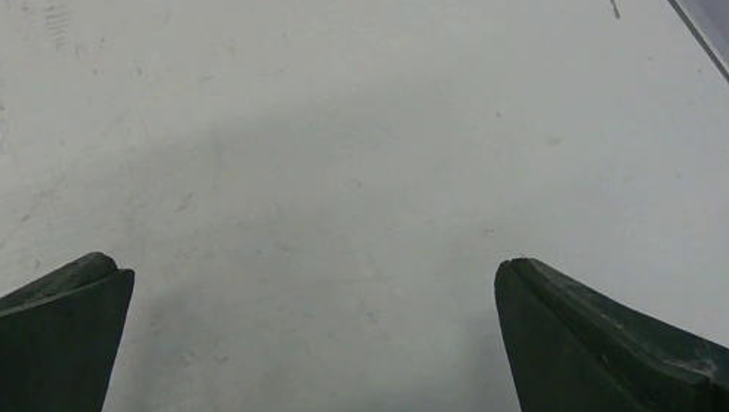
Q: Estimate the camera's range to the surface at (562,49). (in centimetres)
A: About 25.5 cm from the camera.
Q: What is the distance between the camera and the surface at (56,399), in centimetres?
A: 10.8 cm.
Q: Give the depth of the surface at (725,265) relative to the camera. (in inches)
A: 9.1 in.
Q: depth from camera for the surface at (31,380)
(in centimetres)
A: About 9.9 cm from the camera.
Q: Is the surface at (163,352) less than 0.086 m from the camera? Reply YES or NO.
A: NO
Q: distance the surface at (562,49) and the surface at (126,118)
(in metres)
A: It comes to 0.167 m.
